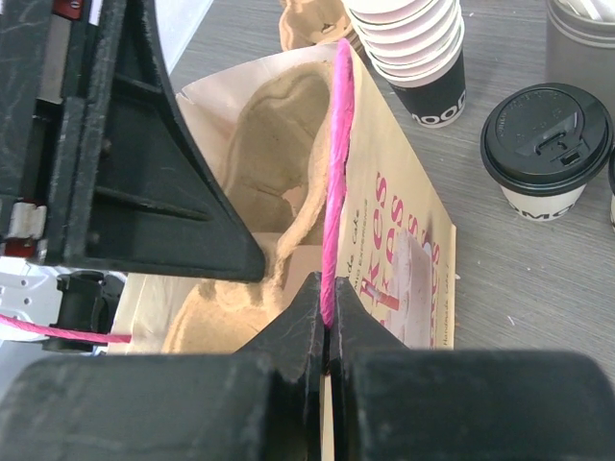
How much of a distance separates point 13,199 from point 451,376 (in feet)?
0.395

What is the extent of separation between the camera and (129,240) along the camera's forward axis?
0.146m

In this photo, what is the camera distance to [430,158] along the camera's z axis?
1.495 ft

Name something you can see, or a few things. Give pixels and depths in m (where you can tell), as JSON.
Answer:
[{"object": "lidded coffee cups", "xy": [546, 144], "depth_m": 0.289}, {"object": "pink handle", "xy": [336, 163]}]

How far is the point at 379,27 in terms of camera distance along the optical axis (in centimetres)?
32.0

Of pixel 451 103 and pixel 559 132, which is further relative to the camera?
pixel 451 103

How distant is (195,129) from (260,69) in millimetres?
58

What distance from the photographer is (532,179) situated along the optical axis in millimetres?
285

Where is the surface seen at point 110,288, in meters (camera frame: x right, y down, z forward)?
(-0.285, 0.085, 0.622)

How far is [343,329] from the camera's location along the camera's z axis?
9.3cm

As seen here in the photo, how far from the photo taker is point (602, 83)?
0.302 m

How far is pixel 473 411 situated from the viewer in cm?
3.0

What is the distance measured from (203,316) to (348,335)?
0.424 ft

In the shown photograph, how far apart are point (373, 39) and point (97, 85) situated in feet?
0.875

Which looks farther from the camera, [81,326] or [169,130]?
[81,326]

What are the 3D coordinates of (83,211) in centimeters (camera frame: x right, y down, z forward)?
(-6.4, -0.5, 12.4)

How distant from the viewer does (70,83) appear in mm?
137

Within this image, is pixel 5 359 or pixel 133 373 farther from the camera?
pixel 5 359
